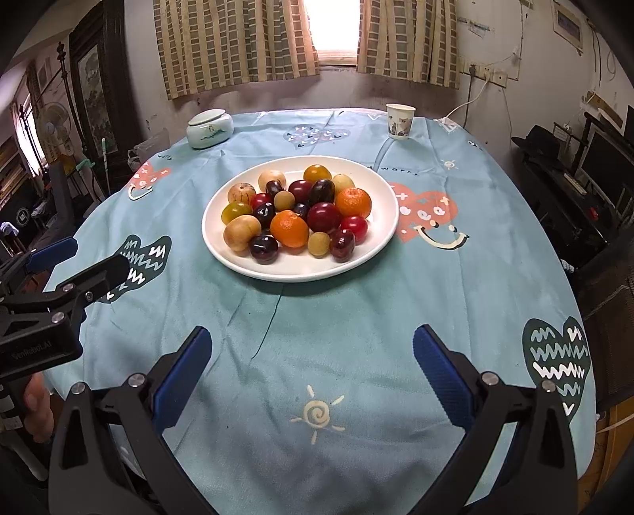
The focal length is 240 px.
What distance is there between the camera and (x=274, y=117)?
2.207 feet

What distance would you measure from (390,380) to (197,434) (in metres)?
0.18

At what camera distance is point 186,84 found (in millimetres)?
942

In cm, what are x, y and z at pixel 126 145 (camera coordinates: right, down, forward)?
(-129.5, -78.4, 117.1)

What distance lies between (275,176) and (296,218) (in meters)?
0.13

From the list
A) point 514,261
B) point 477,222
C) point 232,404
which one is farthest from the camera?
point 477,222

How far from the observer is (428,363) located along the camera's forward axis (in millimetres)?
91

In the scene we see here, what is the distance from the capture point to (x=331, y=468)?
5.33 inches

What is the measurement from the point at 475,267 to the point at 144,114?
193.5 centimetres

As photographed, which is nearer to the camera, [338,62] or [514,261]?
[514,261]

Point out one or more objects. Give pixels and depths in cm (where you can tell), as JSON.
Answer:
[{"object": "white plate", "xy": [380, 237], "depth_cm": 26.9}, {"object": "blue tablecloth", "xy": [317, 337], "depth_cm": 21.8}, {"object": "fruits", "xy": [297, 209]}]

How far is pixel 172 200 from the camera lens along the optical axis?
39.9 cm

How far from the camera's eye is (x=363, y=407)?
17.1 centimetres

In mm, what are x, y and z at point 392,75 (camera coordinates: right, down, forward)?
(335, -782, 777)

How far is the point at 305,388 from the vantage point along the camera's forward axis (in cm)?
18.6

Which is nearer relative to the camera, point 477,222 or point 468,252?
point 468,252

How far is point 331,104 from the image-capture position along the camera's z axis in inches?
41.45

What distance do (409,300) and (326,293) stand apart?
0.285 feet
